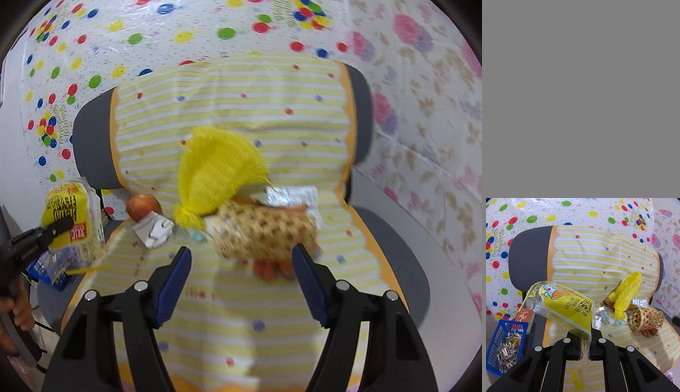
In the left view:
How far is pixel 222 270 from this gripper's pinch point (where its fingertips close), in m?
0.142

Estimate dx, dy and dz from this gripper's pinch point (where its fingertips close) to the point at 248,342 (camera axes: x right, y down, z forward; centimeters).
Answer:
(0.8, 12.1, 3.9)

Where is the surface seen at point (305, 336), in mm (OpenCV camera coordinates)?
(75, 154, 165)

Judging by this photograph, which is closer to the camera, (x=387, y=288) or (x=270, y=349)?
(x=270, y=349)

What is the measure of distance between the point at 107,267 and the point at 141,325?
0.311 metres

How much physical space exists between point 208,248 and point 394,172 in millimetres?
597

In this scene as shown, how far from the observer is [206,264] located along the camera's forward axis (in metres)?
0.267

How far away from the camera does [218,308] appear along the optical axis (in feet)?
0.682

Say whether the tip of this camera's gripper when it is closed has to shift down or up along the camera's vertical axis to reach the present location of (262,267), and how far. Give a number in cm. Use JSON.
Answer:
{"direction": "down", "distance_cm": 4.8}

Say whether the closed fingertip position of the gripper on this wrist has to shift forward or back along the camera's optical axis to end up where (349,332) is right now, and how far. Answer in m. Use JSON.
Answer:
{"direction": "back", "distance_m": 0.083}

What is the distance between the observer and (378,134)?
0.423 meters

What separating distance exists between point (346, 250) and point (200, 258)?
0.748 ft

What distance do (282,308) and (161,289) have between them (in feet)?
0.594

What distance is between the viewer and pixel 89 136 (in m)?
0.379

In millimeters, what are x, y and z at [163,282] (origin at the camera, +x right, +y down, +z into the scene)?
(-35, 36, 75)

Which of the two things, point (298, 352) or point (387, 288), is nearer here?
point (298, 352)

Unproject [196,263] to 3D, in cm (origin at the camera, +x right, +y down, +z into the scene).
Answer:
(-6.7, 9.1, 27.0)

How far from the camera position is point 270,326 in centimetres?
18.3

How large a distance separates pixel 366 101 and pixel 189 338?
58.2 centimetres

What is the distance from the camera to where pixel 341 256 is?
243 mm

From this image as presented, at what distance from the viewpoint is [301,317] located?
7.38 inches

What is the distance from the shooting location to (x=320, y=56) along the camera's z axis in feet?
1.180

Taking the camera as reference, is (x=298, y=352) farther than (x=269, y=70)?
No

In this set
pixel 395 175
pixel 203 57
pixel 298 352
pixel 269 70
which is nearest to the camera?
pixel 298 352

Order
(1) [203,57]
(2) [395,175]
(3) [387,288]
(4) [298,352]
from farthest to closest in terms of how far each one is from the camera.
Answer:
(2) [395,175]
(1) [203,57]
(3) [387,288]
(4) [298,352]

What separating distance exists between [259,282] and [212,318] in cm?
7.9

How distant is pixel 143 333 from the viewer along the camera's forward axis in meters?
0.044
